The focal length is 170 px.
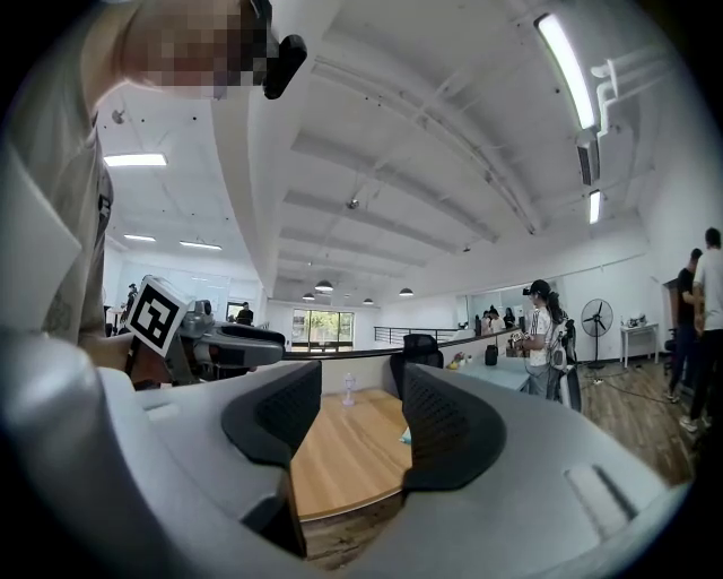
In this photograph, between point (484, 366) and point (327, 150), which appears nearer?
point (484, 366)

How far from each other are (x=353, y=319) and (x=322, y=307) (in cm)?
136.1

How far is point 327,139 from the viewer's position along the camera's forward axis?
2.006 m

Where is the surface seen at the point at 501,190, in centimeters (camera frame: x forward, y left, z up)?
(228.3, -247.0, 163.0)

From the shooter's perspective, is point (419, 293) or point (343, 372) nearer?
point (343, 372)

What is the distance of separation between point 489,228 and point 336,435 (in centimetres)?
531.6

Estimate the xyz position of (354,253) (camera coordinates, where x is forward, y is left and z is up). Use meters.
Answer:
(5.622, 0.198, 0.984)

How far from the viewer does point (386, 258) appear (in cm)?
571.8

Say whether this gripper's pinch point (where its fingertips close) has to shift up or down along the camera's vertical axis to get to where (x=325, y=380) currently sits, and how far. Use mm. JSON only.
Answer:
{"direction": "down", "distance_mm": 611}

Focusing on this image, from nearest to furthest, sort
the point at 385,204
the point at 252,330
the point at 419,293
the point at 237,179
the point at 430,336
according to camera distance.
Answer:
the point at 252,330
the point at 237,179
the point at 430,336
the point at 385,204
the point at 419,293

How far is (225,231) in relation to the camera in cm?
400.3

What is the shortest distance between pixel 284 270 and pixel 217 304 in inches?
109.58

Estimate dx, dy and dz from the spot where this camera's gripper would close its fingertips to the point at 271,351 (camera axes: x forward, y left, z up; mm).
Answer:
(71, 95, -25)

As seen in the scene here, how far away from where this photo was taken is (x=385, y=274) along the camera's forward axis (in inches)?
269.96

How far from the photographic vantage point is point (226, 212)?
3.237 metres

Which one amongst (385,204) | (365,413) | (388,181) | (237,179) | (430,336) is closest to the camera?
(365,413)

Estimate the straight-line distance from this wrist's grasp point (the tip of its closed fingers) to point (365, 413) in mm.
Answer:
962

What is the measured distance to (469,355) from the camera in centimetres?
181.6

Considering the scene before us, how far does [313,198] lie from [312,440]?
383.1cm

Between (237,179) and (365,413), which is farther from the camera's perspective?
(237,179)

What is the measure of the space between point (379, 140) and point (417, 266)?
16.645ft

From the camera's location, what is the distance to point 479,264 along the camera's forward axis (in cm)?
473.1

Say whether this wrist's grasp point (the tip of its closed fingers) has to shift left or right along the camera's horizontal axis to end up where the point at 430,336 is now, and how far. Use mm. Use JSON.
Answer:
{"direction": "right", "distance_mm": 614}

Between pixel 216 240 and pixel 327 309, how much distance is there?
14.921 feet

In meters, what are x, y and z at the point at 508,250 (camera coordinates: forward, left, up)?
(3.981, -4.283, 0.951)

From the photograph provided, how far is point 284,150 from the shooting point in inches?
78.18

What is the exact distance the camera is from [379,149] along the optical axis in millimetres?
2160
